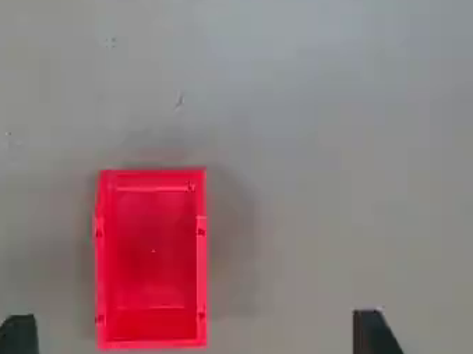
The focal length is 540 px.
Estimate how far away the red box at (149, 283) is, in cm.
56.4
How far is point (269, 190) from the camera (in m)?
0.619
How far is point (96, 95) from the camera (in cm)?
60.0
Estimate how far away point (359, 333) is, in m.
0.138
